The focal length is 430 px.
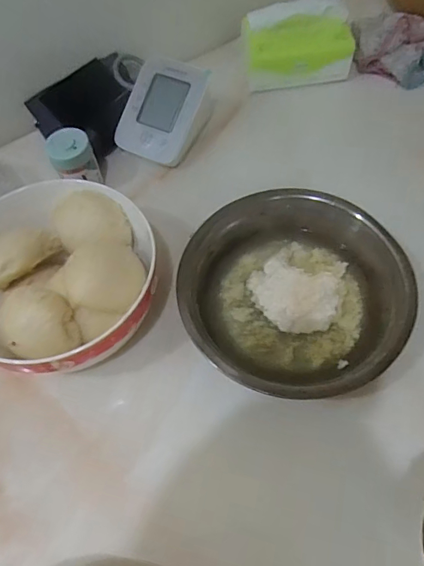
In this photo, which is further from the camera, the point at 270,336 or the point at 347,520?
the point at 270,336

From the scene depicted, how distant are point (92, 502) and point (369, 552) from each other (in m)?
0.243

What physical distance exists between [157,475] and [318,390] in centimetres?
16.7

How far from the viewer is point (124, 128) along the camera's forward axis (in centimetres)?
57.1

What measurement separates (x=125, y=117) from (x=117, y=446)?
405mm

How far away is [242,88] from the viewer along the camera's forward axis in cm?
62.4

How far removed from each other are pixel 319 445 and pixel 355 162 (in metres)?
0.356

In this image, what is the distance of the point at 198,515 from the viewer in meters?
0.381

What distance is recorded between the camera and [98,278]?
405 millimetres

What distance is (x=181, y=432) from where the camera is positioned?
0.416 metres

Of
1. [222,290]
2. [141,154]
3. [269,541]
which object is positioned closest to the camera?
[269,541]

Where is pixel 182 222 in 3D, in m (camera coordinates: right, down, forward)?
(-0.038, -0.076, 0.549)

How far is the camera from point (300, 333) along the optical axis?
0.443 metres

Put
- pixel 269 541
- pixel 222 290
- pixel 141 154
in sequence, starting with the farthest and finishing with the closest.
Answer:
pixel 141 154
pixel 222 290
pixel 269 541

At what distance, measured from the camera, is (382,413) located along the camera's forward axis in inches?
16.20

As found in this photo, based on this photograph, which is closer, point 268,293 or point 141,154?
point 268,293

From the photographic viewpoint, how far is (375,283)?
0.447 meters

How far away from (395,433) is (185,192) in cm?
36.7

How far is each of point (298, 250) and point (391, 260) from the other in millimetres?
102

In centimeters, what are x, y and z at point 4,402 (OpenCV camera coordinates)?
(-20.7, 11.9, 43.3)

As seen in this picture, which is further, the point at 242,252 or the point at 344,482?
the point at 242,252

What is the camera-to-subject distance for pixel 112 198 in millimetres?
453

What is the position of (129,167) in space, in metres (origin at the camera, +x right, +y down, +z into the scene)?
(-0.112, -0.157, 0.589)
